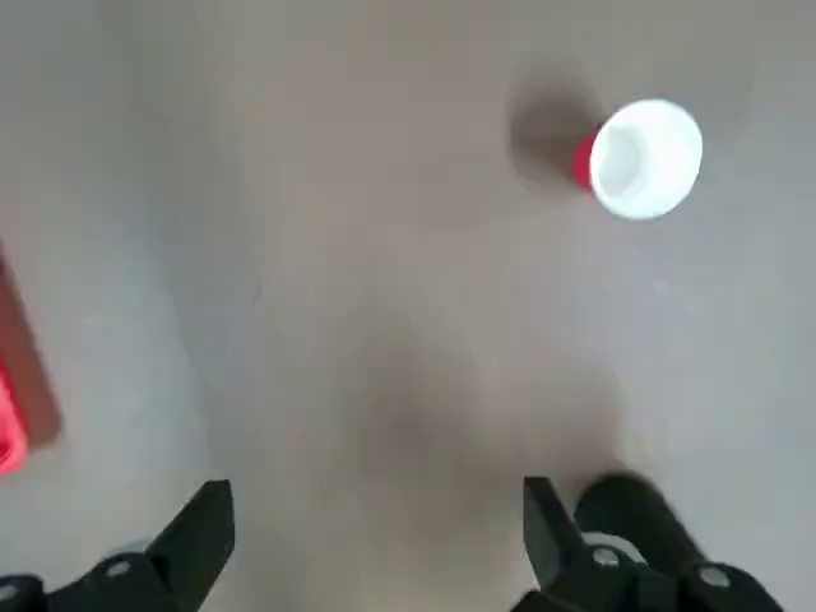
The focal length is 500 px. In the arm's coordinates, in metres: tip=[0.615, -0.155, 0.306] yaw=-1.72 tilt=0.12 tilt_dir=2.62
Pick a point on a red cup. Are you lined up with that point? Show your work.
Red cup: pixel (638, 158)
Spot straight below the gripper: (416, 292)
Gap right in the picture: about 0.185 m
Gap up in the picture: about 0.115 m
Picture right, in the arm's axes = (cos(yaw), sin(yaw)) = (cos(-1.72), sin(-1.72)) = (-0.149, -0.989)
Picture up, in the arm's axes = (-sin(yaw), cos(yaw)) = (0.989, -0.149)
Move = gap right * picture right + gap up * picture up = 0.185 * (-0.149, -0.989) + 0.115 * (0.989, -0.149) = (0.086, -0.200) m
Target = tip + move = (0.615, -0.155) + (0.086, -0.200) = (0.701, -0.355) m
Length of the move = sqrt(0.086^2 + (-0.200)^2) = 0.218 m
Lined up (within 0.02 m)? 0.218 >= 0.02, so no
